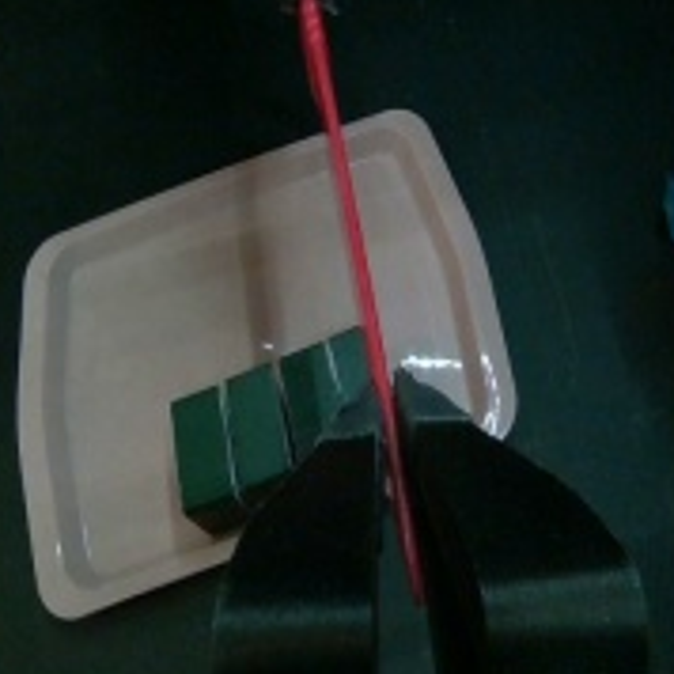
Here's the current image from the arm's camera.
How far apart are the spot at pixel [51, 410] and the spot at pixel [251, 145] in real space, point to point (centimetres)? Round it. 15cm.
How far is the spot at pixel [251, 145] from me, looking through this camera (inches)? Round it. 13in.
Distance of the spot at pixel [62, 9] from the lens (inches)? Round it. 15in.
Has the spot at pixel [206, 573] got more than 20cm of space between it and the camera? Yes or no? Yes.
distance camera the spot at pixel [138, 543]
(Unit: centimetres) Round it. 26cm.
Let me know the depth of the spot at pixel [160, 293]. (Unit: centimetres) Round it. 31cm.
